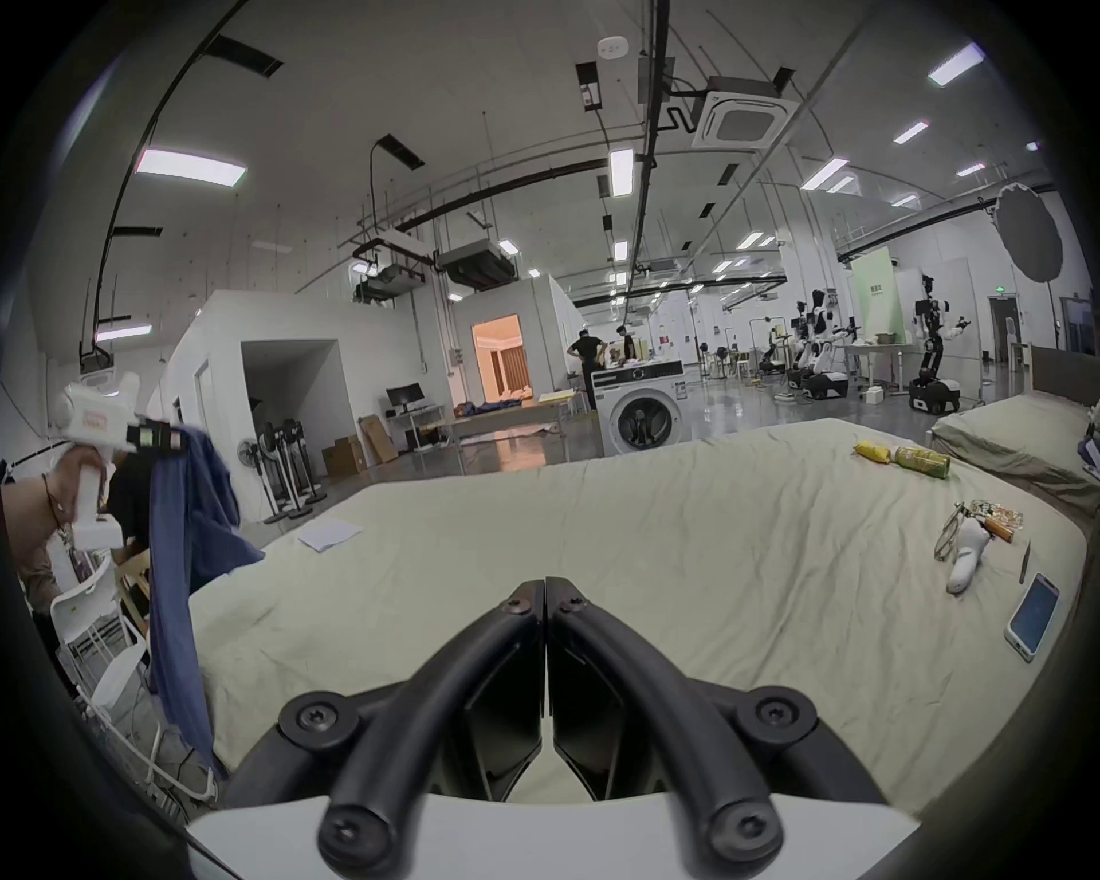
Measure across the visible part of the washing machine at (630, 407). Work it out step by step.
Real size ≈ 59.9 cm
Edge pixels: (597, 413), (688, 398)
Apparent size = sqrt((688 - 597)^2 + (413 - 398)^2) = 92 px
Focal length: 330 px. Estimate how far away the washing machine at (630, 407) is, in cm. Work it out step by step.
Distance = focal length * real size / apparent size = 330 * 59.9 / 92 = 214.9 cm
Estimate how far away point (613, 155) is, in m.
2.888
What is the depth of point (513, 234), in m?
7.934
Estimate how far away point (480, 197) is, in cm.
377.0
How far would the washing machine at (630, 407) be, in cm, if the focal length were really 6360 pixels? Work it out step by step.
Distance = focal length * real size / apparent size = 6360 * 59.9 / 92 = 4140.9 cm
